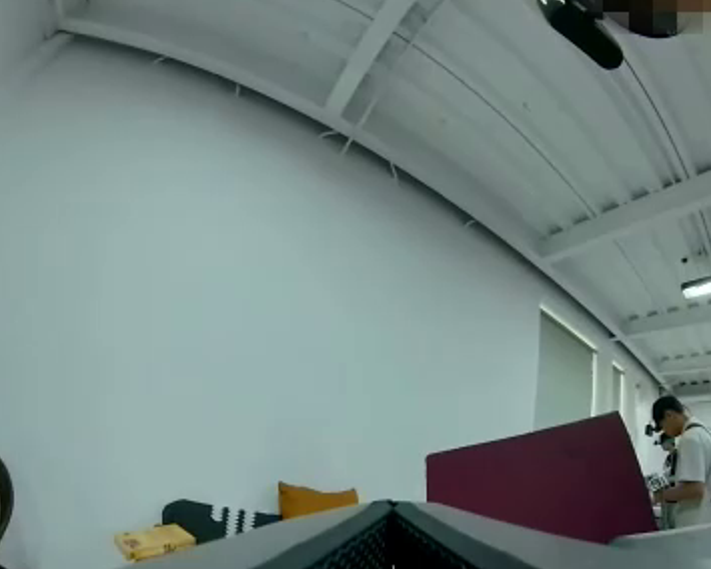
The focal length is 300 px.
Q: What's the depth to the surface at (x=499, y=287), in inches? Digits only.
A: 82.4
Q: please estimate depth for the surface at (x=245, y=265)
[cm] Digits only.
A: 137.0
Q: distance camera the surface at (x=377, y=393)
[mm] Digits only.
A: 1408
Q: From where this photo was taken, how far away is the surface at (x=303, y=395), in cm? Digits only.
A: 126.1
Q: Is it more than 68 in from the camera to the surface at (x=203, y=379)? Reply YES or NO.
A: NO.
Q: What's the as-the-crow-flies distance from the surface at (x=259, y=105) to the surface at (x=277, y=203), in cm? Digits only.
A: 69.7
